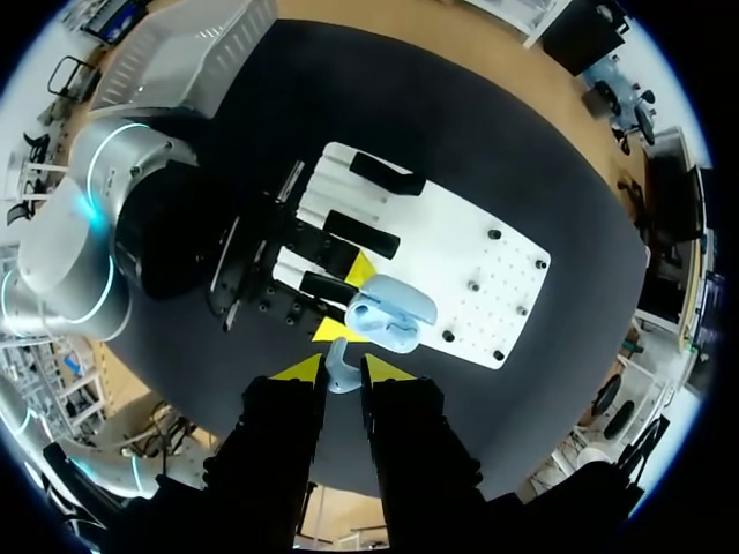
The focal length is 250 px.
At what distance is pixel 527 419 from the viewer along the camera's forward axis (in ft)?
0.892

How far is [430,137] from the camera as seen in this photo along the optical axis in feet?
0.744

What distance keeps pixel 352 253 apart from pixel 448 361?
0.200 metres

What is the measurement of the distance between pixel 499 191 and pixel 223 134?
0.331m

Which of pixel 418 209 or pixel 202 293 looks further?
pixel 202 293

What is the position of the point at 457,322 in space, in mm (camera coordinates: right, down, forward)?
(114, 58, 248)

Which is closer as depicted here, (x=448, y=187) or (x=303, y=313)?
(x=303, y=313)

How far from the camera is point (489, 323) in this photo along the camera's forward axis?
24.7 cm

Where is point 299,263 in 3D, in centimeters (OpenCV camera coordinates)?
(-5.5, -0.6, 24.5)

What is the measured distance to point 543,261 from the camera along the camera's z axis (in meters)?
0.222

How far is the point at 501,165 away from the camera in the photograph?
22.6 cm

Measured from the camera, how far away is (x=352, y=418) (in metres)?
0.278

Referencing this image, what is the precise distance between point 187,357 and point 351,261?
300 mm

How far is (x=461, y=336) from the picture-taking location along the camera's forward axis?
250 mm

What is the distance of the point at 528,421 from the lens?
27.3 centimetres

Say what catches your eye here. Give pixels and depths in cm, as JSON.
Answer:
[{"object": "small pale earbud", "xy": [340, 372], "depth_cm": 9.7}]

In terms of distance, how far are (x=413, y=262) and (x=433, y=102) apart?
18.8cm

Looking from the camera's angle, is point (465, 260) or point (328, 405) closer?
point (465, 260)
